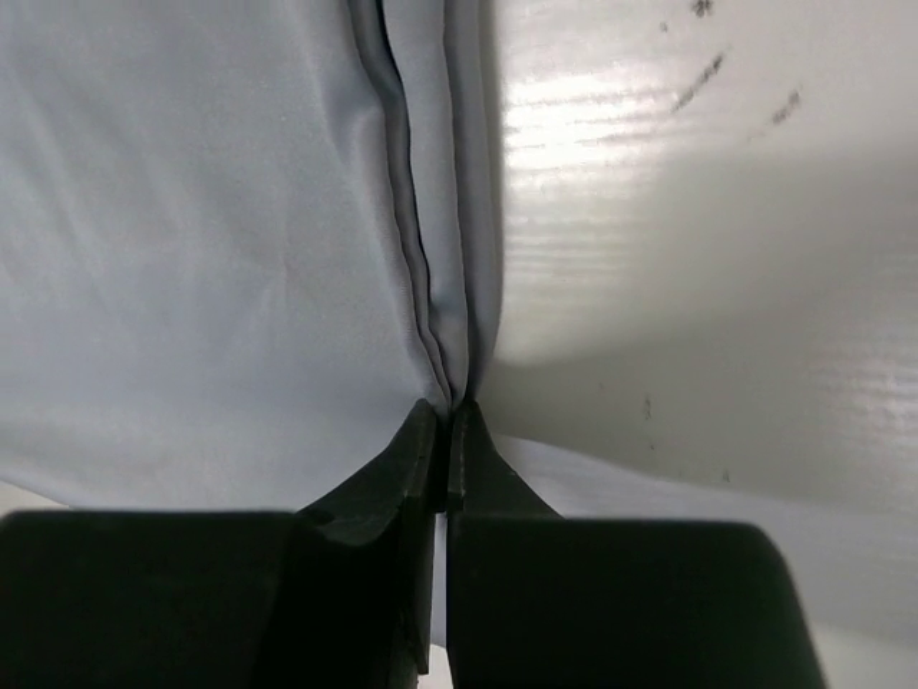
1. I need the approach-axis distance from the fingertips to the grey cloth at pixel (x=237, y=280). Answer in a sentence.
The approach depth from the fingertips to the grey cloth at pixel (x=237, y=280) is about 41 millimeters.
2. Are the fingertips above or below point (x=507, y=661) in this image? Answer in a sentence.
The fingertips appear above point (x=507, y=661) in the image.
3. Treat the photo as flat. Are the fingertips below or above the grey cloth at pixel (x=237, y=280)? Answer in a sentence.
In the photo, the fingertips are below the grey cloth at pixel (x=237, y=280).
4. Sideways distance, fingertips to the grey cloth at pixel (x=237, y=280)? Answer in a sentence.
The arm's lateral step to align the jaws with the grey cloth at pixel (x=237, y=280) is 65 millimeters left.
